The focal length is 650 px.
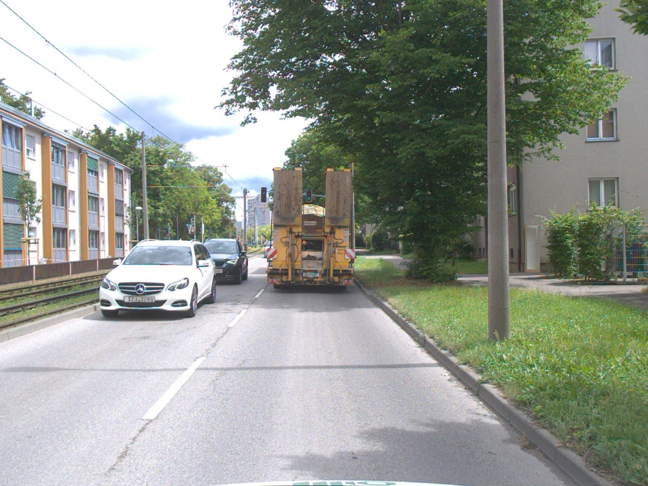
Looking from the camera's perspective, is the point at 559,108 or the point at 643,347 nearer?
the point at 643,347

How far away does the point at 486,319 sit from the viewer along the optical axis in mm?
10154

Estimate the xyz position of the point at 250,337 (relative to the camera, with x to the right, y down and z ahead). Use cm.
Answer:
(-119, 145, 1060)

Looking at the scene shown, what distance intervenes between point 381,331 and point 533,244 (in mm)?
16421

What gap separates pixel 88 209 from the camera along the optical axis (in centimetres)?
4759

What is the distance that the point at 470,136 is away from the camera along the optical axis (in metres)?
17.1

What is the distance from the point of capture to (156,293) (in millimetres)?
12586

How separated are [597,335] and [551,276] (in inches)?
591

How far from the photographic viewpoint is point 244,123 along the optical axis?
24125 mm

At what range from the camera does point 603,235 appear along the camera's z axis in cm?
2042

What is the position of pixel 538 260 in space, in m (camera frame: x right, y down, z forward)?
(8.42, 0.66, 25.87)

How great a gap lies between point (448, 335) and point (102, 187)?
4792 centimetres

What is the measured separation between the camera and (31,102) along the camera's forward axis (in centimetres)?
6246

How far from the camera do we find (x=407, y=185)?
20.0 meters

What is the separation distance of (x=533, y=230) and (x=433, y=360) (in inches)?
740

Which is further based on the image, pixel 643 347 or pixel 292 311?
pixel 292 311

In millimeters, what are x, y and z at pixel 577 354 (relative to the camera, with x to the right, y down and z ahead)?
(2543, 1074, 6634)

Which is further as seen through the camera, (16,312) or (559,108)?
(559,108)

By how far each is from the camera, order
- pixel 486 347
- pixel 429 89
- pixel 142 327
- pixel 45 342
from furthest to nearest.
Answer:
pixel 429 89
pixel 142 327
pixel 45 342
pixel 486 347

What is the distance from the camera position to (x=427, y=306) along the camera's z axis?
12.3 m

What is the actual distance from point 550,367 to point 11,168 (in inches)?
1391

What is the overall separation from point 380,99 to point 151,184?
46531mm

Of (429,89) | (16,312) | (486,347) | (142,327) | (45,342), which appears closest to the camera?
(486,347)
